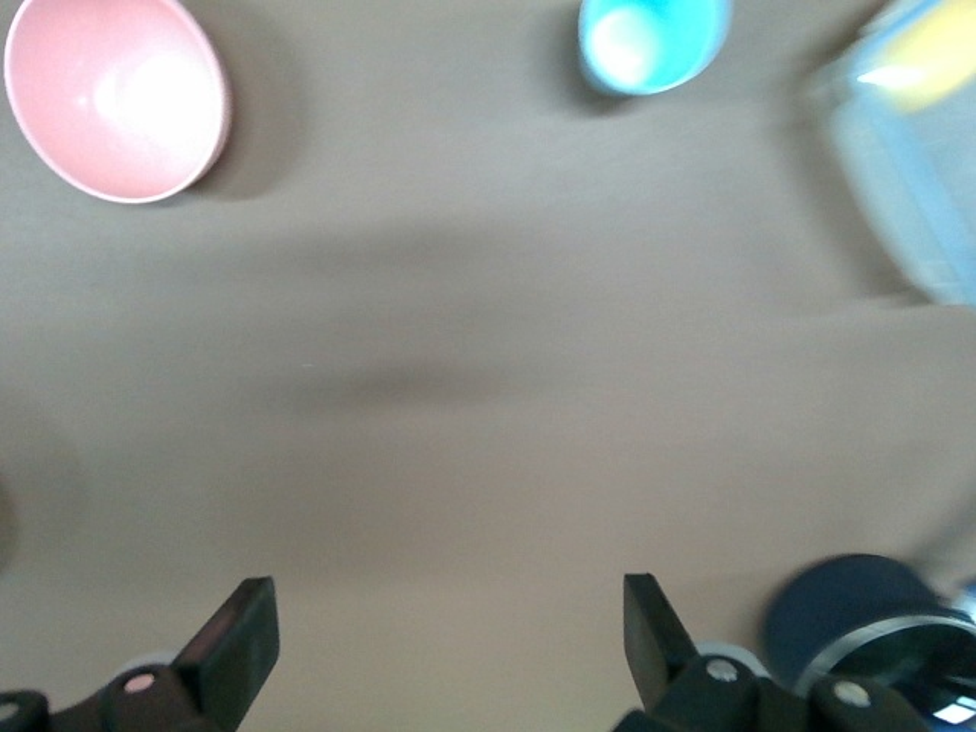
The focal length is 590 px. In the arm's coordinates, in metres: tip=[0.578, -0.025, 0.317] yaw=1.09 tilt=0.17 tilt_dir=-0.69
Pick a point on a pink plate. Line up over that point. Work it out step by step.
Pink plate: at (116, 84)
Going straight down, the gripper lands at: (487, 333)
Gap right in the picture ≈ -0.255 m
Gap up in the picture ≈ 0.183 m
Picture right, in the arm's axes = (cos(yaw), sin(yaw)) = (cos(1.09), sin(1.09)) = (0.462, 0.887)
Picture up, in the arm's axes = (-sin(yaw), cos(yaw)) = (-0.887, 0.462)
Move = gap right · picture right + gap up · picture up = -0.255 · (0.462, 0.887) + 0.183 · (-0.887, 0.462) = (-0.280, -0.142) m
Target = tip + move = (0.578, -0.025) + (-0.280, -0.142) = (0.298, -0.167) m
Distance to move = √((-0.280)² + (-0.142)²) = 0.314 m
Already lined up (within 0.02 m)? 0.314 ≥ 0.02, so no
